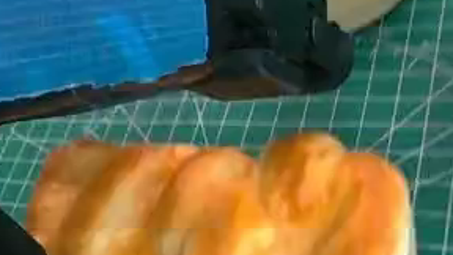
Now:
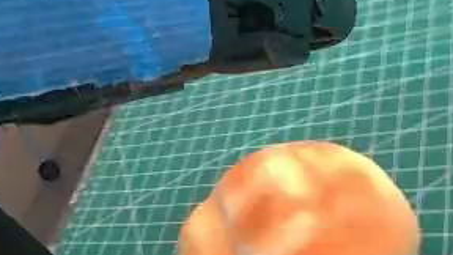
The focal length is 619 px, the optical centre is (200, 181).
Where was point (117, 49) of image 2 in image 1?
moved
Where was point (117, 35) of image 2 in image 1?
moved
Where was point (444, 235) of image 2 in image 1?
out of view
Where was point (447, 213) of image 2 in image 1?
out of view
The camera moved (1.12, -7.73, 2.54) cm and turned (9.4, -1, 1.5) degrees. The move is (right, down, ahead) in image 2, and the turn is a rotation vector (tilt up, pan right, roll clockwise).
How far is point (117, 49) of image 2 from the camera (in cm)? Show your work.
Same point in image 1: it moved, so can't triangulate
Depth: about 6.9 cm
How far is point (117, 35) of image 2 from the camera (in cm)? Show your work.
Same point in image 1: it moved, so can't triangulate
Depth: about 6.9 cm
